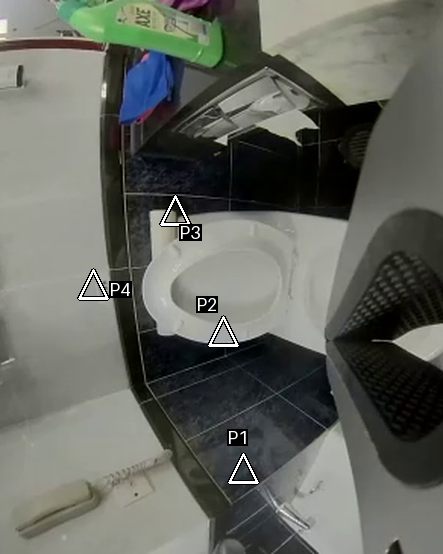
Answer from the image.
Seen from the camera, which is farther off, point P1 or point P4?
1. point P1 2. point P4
2
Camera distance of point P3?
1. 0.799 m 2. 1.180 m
1
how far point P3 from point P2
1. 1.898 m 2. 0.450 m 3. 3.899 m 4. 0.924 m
2
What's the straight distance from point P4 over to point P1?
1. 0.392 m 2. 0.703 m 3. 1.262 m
2
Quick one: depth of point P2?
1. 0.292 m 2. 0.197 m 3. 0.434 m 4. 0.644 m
4
